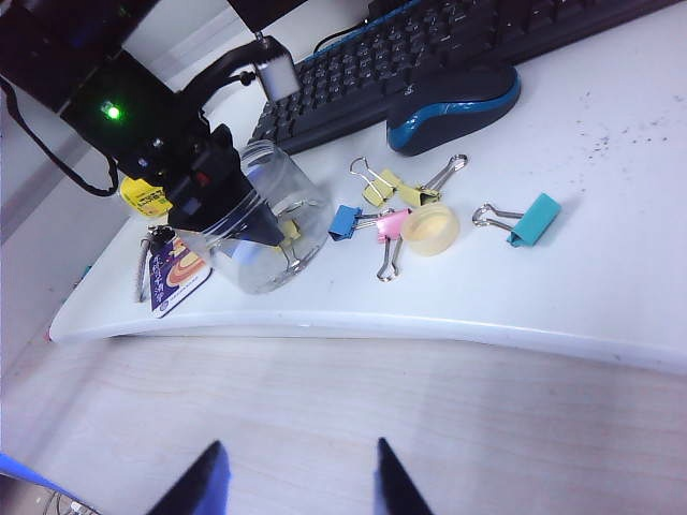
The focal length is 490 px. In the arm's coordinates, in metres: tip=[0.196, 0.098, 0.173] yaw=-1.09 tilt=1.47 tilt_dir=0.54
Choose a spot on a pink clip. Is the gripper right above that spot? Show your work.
Pink clip: pixel (390, 222)
Going straight down, the gripper lands: below the image
Gap right in the image ≈ -0.022 m
Gap up in the image ≈ 0.207 m
Image right, in the arm's axes = (cos(yaw), sin(yaw)) = (cos(-1.09), sin(-1.09)) = (0.462, -0.887)
Image up, in the arm's axes = (-sin(yaw), cos(yaw)) = (0.887, 0.462)
Move = gap right × image right + gap up × image up = -0.022 × (0.462, -0.887) + 0.207 × (0.887, 0.462) = (0.173, 0.115) m
Target = tip + move = (0.196, 0.098) + (0.173, 0.115) = (0.369, 0.213) m
Distance to move = √(0.173² + 0.115²) = 0.208 m
Lined up (within 0.02 m)? 0.208 ≥ 0.02, so no
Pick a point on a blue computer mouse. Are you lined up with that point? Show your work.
Blue computer mouse: pixel (444, 106)
Going straight down, the gripper lands: below the image
Gap right in the image ≈ 0.037 m
Gap up in the image ≈ 0.265 m
Image right, in the arm's axes = (cos(yaw), sin(yaw)) = (cos(-1.09), sin(-1.09)) = (0.462, -0.887)
Image up, in the arm's axes = (-sin(yaw), cos(yaw)) = (0.887, 0.462)
Move = gap right × image right + gap up × image up = 0.037 × (0.462, -0.887) + 0.265 × (0.887, 0.462) = (0.252, 0.090) m
Target = tip + move = (0.196, 0.098) + (0.252, 0.090) = (0.448, 0.188) m
Distance to move = √(0.252² + 0.090²) = 0.268 m
Lined up (within 0.02 m)? 0.268 ≥ 0.02, so no
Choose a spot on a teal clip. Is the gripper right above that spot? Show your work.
Teal clip: pixel (544, 209)
Going straight down, the gripper lands: below the image
Gap right in the image ≈ 0.062 m
Gap up in the image ≈ 0.151 m
Image right, in the arm's axes = (cos(yaw), sin(yaw)) = (cos(-1.09), sin(-1.09)) = (0.462, -0.887)
Image up, in the arm's axes = (-sin(yaw), cos(yaw)) = (0.887, 0.462)
Move = gap right × image right + gap up × image up = 0.062 × (0.462, -0.887) + 0.151 × (0.887, 0.462) = (0.163, 0.015) m
Target = tip + move = (0.196, 0.098) + (0.163, 0.015) = (0.359, 0.113) m
Distance to move = √(0.163² + 0.015²) = 0.164 m
Lined up (within 0.02 m)? 0.164 ≥ 0.02, so no
